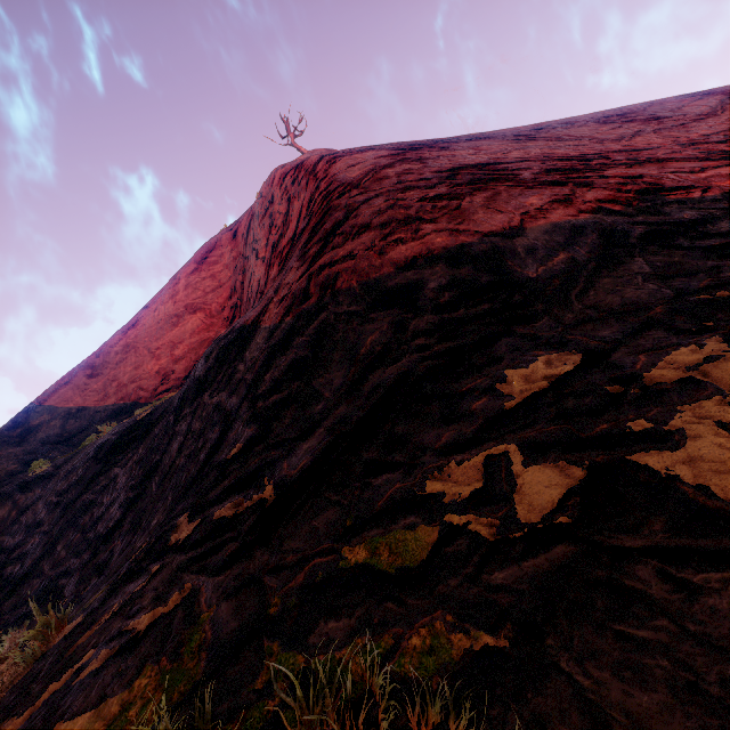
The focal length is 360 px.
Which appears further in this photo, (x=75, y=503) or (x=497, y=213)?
(x=75, y=503)

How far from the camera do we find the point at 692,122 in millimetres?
8578

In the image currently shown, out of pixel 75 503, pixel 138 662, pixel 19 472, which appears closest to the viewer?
pixel 138 662

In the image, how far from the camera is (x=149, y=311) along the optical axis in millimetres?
15234

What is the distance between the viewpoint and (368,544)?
6.38 feet

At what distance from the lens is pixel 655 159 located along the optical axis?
6250 mm

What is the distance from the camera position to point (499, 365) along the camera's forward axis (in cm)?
288

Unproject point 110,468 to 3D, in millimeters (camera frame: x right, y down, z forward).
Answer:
(-5877, 2380, 8414)

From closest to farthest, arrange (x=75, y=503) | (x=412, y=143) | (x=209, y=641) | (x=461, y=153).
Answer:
(x=209, y=641) < (x=461, y=153) < (x=75, y=503) < (x=412, y=143)

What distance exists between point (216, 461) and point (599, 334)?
13.9ft

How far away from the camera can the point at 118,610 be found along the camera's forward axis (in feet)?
9.88

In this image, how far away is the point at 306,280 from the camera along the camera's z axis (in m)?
5.47

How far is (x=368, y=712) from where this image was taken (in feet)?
4.19

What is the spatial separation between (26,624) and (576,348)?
8.74m

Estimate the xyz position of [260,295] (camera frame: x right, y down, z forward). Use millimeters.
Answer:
(-2748, -1817, 9609)

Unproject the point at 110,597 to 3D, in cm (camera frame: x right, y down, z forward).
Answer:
(-249, 226, 356)

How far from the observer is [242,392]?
5180mm

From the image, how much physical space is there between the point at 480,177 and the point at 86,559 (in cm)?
923

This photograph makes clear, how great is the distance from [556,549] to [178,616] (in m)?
2.29

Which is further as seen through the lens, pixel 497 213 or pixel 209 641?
pixel 497 213

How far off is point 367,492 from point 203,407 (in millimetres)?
4706

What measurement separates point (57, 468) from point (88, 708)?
11.1 meters

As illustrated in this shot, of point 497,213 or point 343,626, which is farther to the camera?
point 497,213
